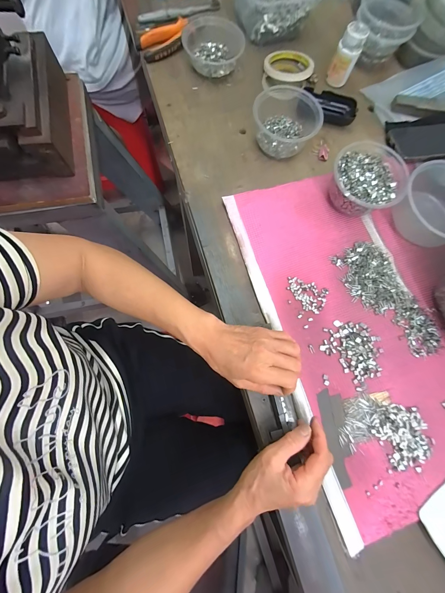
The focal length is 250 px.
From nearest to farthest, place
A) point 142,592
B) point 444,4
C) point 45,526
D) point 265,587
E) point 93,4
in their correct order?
point 45,526, point 142,592, point 444,4, point 93,4, point 265,587

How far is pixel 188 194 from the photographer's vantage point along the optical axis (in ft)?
1.42

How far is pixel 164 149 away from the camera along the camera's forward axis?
1.03 m

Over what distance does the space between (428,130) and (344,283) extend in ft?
1.85

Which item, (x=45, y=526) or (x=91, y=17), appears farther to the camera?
(x=91, y=17)

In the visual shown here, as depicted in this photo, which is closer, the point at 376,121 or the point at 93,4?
the point at 376,121

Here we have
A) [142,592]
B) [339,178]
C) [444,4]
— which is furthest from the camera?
[444,4]

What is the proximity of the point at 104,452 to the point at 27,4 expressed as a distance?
97.9 cm

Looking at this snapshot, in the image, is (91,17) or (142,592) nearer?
(142,592)

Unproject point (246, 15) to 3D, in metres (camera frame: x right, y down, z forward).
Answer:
(0.050, -0.578, 0.514)

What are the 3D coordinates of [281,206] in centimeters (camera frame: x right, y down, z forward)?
(10.2, -15.5, 43.0)

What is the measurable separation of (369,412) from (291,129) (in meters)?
0.49

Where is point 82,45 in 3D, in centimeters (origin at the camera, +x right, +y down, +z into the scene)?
(-34.8, -62.6, 62.3)

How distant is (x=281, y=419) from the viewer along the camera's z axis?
1.083ft

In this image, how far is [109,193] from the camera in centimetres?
108.4

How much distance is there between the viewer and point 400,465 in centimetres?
33.8

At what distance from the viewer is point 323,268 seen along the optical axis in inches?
15.95

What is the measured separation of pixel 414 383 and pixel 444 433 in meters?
0.07

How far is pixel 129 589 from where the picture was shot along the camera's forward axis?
10.65 inches

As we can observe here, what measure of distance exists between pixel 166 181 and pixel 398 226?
1.12 metres

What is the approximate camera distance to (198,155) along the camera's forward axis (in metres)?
0.45

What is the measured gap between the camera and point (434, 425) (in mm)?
359

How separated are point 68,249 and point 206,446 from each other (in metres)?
0.46
